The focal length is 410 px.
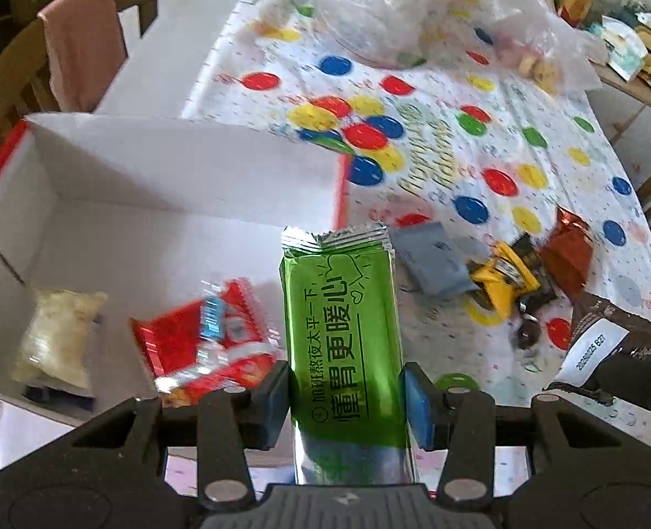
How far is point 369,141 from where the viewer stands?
438mm

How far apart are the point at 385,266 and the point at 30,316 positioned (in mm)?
306

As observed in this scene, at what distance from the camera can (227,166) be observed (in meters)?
0.302

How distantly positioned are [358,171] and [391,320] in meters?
0.296

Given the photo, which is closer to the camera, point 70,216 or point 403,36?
point 70,216

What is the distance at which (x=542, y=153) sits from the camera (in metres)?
0.495

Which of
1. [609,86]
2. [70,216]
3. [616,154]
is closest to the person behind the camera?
[70,216]

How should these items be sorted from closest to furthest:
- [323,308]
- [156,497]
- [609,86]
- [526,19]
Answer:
1. [156,497]
2. [323,308]
3. [526,19]
4. [609,86]

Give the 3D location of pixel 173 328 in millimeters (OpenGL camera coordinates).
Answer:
(-106, -44, -269)

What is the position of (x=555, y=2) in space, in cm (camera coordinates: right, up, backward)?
(53.2, 62.7, -70.2)

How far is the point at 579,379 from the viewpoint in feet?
0.554

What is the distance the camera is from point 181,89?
435mm

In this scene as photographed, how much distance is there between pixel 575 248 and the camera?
0.366 meters

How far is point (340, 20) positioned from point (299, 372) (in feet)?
1.612

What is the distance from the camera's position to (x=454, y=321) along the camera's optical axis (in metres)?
0.349

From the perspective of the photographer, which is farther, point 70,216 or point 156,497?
point 70,216

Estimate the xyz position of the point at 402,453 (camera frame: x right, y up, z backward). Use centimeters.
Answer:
(2.5, -6.2, -12.3)

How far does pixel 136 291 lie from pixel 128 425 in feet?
0.829

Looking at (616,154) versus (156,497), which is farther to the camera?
(616,154)

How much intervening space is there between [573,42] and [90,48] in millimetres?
812

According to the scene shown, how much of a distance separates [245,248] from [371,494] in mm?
301

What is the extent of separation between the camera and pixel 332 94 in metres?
0.469

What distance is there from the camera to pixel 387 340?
0.450ft
